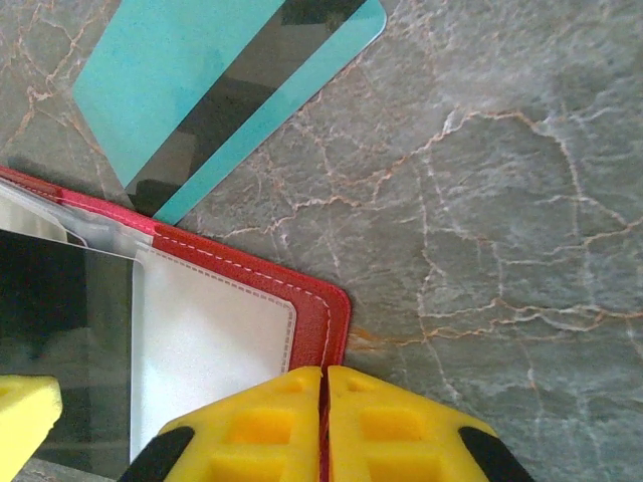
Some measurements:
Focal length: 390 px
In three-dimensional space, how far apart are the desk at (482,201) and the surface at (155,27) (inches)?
Measured point to point, the desk at (482,201) and the surface at (155,27) are 3.5 inches apart.
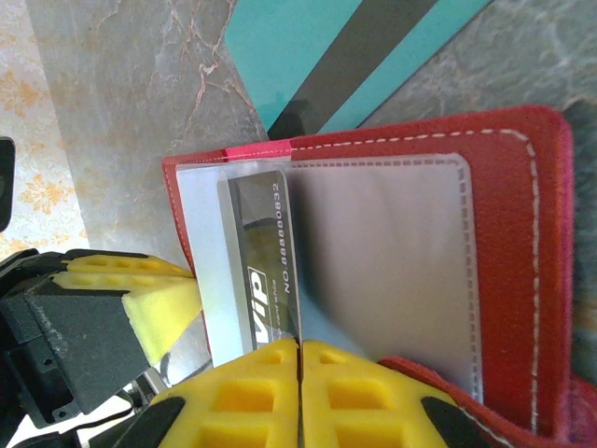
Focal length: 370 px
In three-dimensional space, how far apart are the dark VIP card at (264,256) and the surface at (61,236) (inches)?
Measured point to point, the dark VIP card at (264,256) and the surface at (61,236) are 22.9 inches apart.
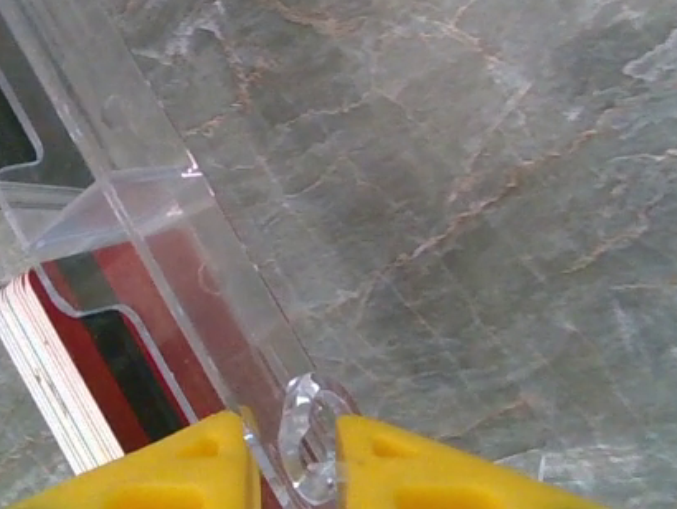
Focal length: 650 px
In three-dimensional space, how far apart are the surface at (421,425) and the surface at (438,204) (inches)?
Measured point to point, the surface at (421,425) and the surface at (438,204) are 2.5 inches apart.
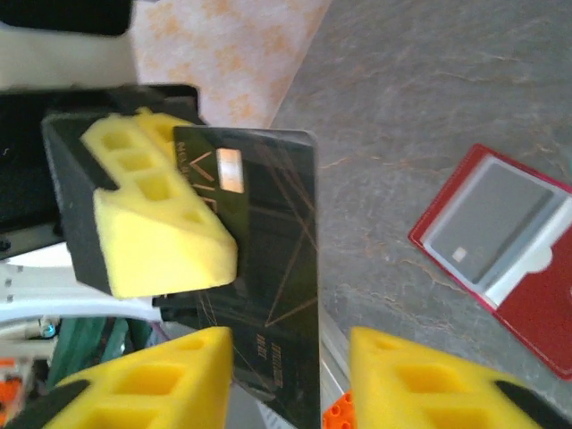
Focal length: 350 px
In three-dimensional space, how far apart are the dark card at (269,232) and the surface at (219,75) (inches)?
Measured point to point, the dark card at (269,232) and the surface at (219,75) are 24.9 inches apart.
